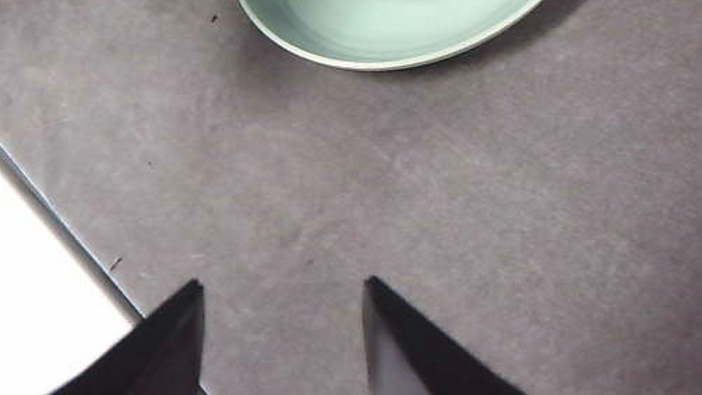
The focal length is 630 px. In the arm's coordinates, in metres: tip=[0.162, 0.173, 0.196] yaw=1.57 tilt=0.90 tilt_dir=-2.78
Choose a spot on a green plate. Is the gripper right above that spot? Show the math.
Green plate: pixel (332, 18)
Going straight down, the gripper lands at: (447, 386)
Gap right in the picture ≈ -0.038 m
Gap up in the picture ≈ 0.193 m
Picture right, in the arm's axes = (cos(yaw), sin(yaw)) = (cos(1.57), sin(1.57)) = (0.001, 1.000)
Picture up, in the arm's axes = (-sin(yaw), cos(yaw)) = (-1.000, 0.001)
Move = gap right × picture right + gap up × picture up = -0.038 × (0.001, 1.000) + 0.193 × (-1.000, 0.001) = (-0.193, -0.038) m
New position = tip + move = (0.162, 0.173) + (-0.193, -0.038) = (-0.031, 0.135) m
Distance to move = √((-0.193)² + (-0.038)²) = 0.197 m
Lined up (within 0.02 m)? 0.197 ≥ 0.02, so no
